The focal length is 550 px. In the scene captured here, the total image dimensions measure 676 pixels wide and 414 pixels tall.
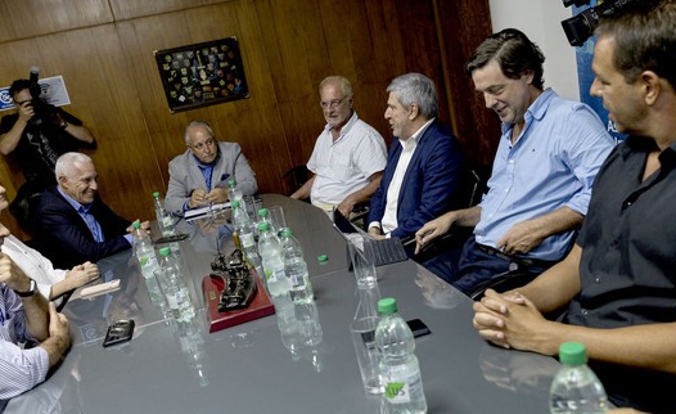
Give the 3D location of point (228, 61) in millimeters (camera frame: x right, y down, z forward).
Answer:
(-1012, -1343, 5198)

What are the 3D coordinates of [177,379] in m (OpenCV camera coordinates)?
(-0.42, 0.45, 1.43)

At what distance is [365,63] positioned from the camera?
5.41 m

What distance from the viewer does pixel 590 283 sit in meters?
1.40

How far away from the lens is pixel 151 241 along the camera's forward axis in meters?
2.87

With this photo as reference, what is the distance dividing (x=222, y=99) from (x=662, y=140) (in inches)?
174

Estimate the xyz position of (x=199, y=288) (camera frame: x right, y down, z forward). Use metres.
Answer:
(-0.53, 0.31, 2.13)

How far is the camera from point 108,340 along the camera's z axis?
1.76 metres

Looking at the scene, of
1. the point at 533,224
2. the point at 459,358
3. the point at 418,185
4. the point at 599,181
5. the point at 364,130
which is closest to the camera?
the point at 459,358

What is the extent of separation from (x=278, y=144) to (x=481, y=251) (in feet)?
11.1

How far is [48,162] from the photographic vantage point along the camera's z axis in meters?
4.85

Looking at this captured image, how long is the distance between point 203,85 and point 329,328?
4088mm

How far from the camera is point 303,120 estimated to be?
5.41 m

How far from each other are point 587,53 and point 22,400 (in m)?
3.17

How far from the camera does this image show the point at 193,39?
5.13 m

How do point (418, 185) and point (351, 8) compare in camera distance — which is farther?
point (351, 8)

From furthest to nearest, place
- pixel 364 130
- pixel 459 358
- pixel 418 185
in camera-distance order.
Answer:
1. pixel 364 130
2. pixel 418 185
3. pixel 459 358

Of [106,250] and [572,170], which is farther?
[106,250]

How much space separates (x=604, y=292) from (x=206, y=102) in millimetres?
4449

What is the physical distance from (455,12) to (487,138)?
120cm

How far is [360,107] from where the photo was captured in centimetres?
545

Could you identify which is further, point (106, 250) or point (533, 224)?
point (106, 250)

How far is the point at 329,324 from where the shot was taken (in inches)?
62.3
